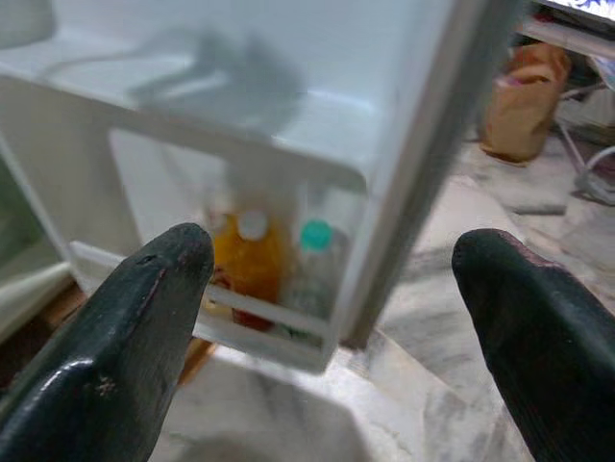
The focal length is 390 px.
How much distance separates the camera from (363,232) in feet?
0.923

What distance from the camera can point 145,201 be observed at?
453 millimetres

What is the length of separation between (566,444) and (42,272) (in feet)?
2.152

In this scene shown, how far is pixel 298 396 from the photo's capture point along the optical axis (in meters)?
0.761

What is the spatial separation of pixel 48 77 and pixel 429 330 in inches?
33.50

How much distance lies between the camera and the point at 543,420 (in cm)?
6.8

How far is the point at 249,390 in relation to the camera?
2.479 ft

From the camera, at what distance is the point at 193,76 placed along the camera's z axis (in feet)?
1.000

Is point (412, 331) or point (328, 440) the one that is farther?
point (412, 331)

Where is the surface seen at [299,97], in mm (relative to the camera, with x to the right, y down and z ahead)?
(-6, -100, 297)

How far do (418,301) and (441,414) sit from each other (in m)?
0.257

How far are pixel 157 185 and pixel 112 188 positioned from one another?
57 millimetres

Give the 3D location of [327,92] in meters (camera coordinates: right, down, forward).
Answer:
(0.015, -0.104, 0.296)

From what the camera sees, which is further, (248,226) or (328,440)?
(328,440)

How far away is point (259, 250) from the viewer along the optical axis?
0.403 meters

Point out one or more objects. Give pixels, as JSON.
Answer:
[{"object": "green-capped bottle", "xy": [312, 261]}]

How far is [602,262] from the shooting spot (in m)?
1.107
